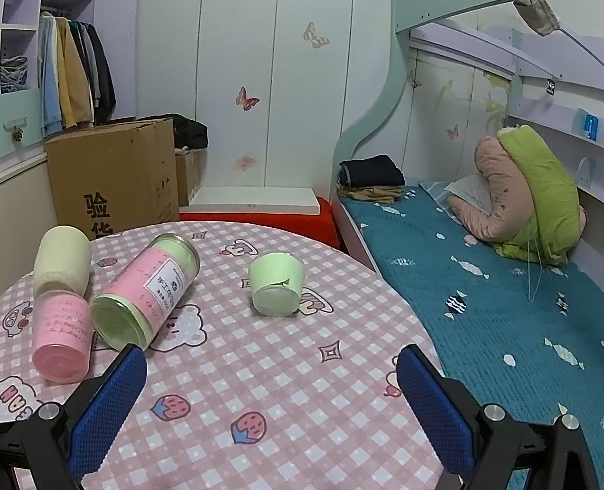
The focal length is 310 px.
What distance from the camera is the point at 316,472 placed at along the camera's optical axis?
179mm

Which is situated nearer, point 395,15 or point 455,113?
point 395,15

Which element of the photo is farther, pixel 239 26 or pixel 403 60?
pixel 403 60

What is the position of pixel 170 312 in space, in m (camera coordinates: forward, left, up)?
(0.286, 0.130, -0.067)

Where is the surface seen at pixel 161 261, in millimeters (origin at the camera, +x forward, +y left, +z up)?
(293, 142, -16)

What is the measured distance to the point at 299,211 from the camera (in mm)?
1489

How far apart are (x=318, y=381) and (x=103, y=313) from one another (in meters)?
0.203

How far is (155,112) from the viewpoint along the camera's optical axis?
1448 mm

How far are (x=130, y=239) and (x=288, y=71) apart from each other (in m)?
1.354

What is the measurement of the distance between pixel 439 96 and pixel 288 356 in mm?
1797

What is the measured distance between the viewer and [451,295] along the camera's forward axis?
0.886m

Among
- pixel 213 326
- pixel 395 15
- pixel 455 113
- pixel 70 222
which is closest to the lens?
pixel 213 326

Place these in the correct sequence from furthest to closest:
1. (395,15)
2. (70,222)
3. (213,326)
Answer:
1. (395,15)
2. (70,222)
3. (213,326)

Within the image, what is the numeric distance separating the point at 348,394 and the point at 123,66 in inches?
68.61

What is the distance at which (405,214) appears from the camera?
4.708 feet

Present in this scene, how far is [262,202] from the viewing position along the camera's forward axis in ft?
4.888

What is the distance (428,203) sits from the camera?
5.295 feet

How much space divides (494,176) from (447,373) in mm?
1011

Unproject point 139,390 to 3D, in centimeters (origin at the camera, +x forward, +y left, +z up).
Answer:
(9.5, 5.9, -5.4)

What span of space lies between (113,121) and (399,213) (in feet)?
5.061

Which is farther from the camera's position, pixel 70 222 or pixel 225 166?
pixel 225 166

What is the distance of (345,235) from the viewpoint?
1.433 meters

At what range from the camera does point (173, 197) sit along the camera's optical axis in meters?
1.219
